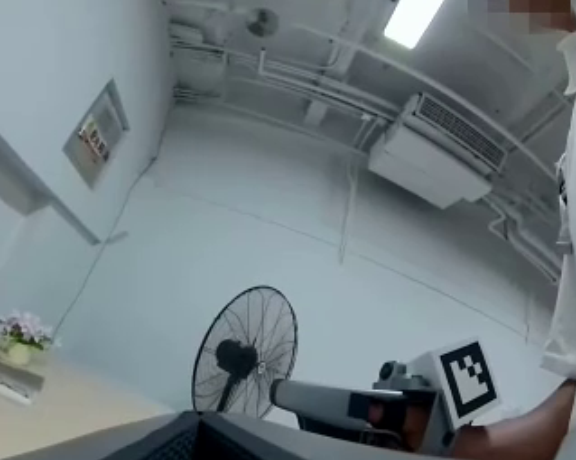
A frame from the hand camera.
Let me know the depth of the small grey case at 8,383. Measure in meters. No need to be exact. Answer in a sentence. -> The small grey case at 8,383 appears at a camera distance of 0.35 m.
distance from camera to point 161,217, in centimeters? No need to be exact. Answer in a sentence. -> The range from the camera to point 161,217 is 202 cm.
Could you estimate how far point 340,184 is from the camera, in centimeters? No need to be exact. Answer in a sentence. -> Point 340,184 appears at a camera distance of 263 cm.
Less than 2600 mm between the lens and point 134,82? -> yes
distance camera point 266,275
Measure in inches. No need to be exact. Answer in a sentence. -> From the lens, point 266,275 is about 83 in away.
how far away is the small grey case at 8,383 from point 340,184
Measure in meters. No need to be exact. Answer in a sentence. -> The straight-line distance between point 340,184 and the small grey case at 8,383 is 2.66 m.
